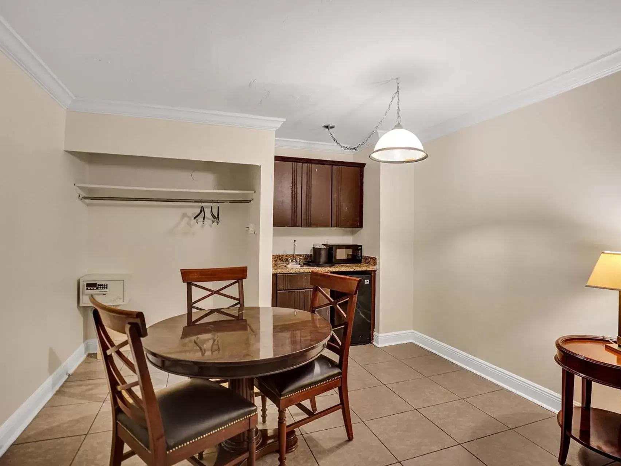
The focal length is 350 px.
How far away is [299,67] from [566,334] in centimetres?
272

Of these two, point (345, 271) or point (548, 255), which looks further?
point (345, 271)

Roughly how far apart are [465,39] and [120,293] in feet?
12.2

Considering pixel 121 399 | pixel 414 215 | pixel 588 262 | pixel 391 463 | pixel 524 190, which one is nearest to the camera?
pixel 121 399

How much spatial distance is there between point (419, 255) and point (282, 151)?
213cm

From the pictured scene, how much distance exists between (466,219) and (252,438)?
2744 millimetres

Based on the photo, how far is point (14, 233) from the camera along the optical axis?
90.5 inches

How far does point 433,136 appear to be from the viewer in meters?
3.89

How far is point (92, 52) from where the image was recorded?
7.63ft

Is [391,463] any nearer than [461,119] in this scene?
Yes

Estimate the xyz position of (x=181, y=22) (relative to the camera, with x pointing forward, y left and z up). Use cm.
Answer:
(198, 72, 118)

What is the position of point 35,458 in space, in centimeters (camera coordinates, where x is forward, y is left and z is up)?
(206, 159, -131)

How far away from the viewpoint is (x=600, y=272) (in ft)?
6.56

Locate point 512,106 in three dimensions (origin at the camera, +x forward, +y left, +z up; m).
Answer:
(2.96, -1.71, 1.07)

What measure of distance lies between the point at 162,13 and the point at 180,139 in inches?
64.7

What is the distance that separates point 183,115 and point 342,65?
1736 millimetres

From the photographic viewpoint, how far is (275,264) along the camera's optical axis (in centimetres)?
442

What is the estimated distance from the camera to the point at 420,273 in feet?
13.5

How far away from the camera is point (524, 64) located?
2.40 meters

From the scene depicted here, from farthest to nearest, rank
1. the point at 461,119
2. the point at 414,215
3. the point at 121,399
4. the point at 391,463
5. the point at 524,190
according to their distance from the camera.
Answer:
the point at 414,215
the point at 461,119
the point at 524,190
the point at 391,463
the point at 121,399

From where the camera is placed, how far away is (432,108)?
10.7 ft

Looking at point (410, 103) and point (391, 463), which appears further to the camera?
point (410, 103)

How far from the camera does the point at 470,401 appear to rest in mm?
2779
